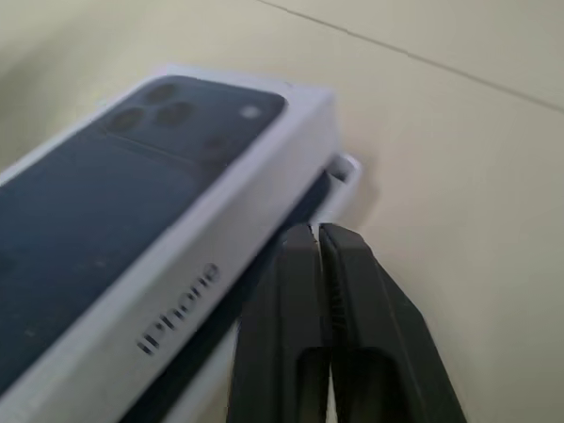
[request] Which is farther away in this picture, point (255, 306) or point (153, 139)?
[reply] Point (153, 139)
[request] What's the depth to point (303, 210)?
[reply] About 12.9 cm
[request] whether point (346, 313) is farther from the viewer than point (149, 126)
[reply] No
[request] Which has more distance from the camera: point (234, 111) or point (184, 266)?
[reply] Point (234, 111)
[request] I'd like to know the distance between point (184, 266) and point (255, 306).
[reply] About 3.4 cm
